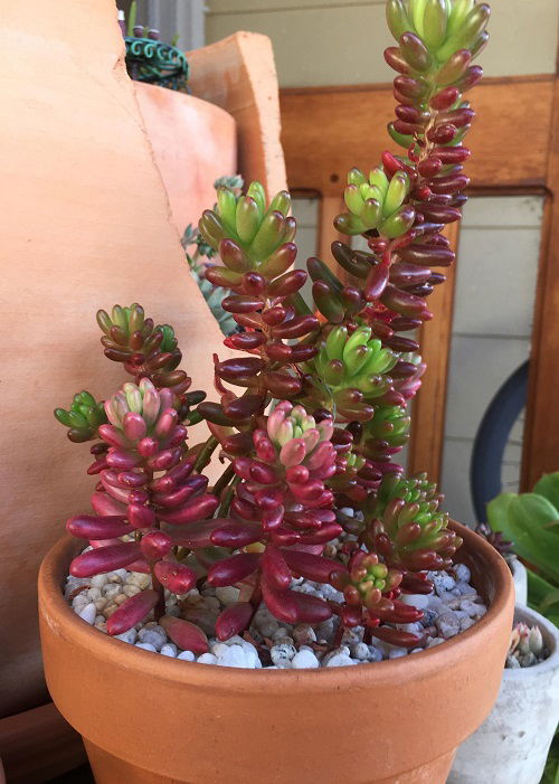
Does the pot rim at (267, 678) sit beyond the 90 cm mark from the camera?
no
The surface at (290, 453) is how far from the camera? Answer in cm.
35.8
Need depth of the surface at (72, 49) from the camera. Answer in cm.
44.0
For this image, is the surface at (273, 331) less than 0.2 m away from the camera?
no
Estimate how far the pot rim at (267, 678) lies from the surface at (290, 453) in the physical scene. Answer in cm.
6.9
